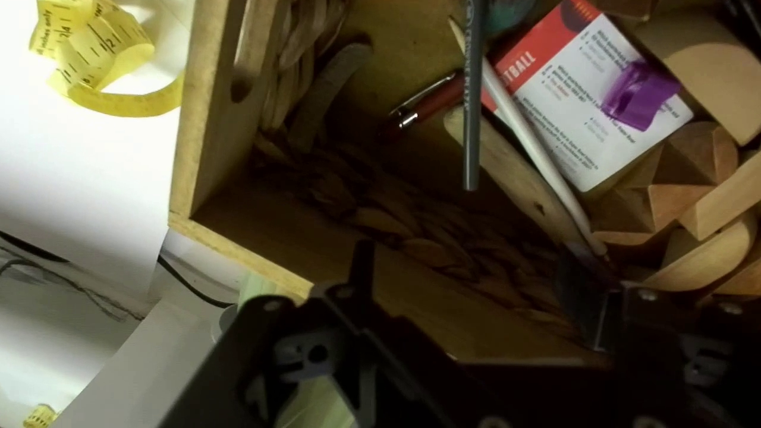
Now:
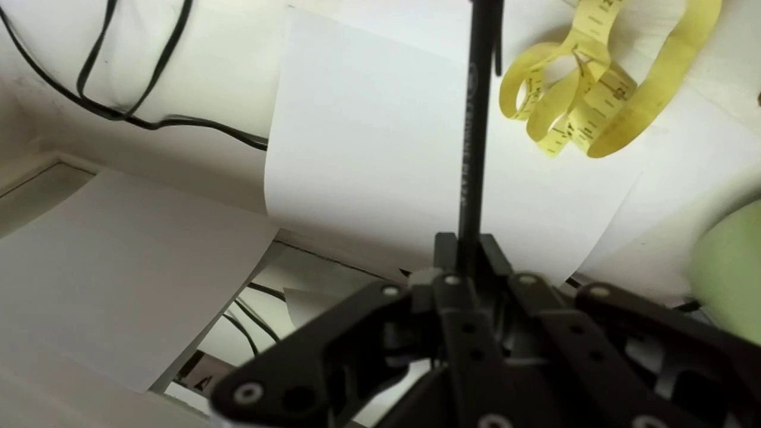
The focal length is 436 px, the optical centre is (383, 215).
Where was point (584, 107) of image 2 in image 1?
[68, 48]
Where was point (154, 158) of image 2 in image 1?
out of view
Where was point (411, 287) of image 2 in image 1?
on the gripper
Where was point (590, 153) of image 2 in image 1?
[76, 101]
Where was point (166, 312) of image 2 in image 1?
out of view
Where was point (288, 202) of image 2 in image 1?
out of view
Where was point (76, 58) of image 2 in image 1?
out of view
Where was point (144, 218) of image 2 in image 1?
out of view
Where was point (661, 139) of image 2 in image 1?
hidden
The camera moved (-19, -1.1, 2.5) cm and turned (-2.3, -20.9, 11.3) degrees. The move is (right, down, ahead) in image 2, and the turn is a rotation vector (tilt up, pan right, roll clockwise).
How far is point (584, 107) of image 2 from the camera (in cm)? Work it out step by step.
In image 1: (68, 48)
Lens distortion: small
Corrected for the turn = (68, 48) rotated by (2.3, 20.9, -11.3) degrees = (241, 99)
Parallax in x = 241 - 584 = -343 px
Pixels from centre = 241 - 383 = -142 px
Depth = (focal length * move right - pixels from centre * move ahead) / parallax = (436 * (-19) - (-142) * 2.5) / (-343) = (-8284 - (-355)) / (-343) = -7929 / (-343) = 23.1 cm
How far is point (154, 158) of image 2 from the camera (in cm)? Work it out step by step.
In image 1: out of view, so can't triangulate
Estimated depth ~ 51.7 cm
